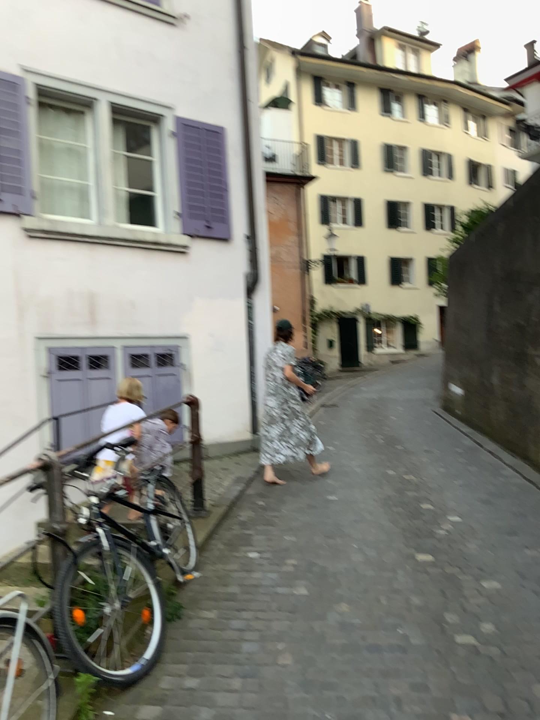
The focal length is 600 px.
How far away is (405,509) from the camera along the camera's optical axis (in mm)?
4785

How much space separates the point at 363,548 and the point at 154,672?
1.77m

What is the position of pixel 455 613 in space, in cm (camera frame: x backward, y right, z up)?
(-312, 96, -133)

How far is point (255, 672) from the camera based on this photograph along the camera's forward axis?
2641 millimetres

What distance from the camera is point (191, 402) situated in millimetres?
4805

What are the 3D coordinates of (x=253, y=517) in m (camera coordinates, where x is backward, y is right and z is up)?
(-4.72, -0.14, -1.26)

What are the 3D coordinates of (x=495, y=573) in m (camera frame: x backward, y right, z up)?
(-3.59, 1.35, -1.30)

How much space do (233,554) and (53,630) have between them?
1.73 metres

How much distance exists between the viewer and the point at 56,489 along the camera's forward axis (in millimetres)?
2729

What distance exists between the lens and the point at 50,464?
109 inches

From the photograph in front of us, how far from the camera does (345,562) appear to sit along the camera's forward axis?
3803 millimetres

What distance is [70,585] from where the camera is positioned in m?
2.86

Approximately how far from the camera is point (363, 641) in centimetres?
286

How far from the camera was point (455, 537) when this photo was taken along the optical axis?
13.7 ft

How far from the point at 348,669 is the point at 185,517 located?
1.62 m
